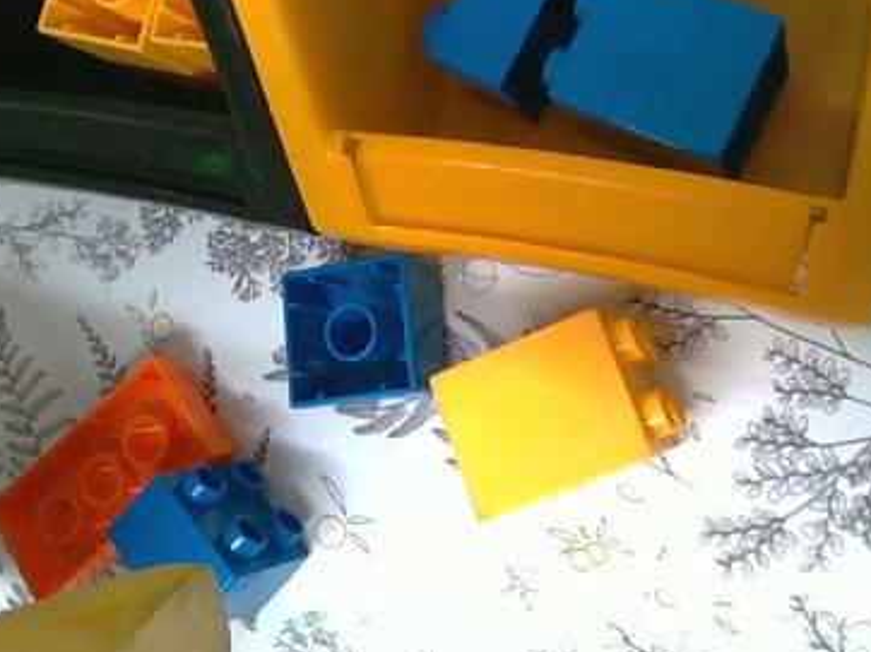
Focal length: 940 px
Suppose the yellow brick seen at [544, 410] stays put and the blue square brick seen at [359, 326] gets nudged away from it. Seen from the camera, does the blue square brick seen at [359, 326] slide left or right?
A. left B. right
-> A
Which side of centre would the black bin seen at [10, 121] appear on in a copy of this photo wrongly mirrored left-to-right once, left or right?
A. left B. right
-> B
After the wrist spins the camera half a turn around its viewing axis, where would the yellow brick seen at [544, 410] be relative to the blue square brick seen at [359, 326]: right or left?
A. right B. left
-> B
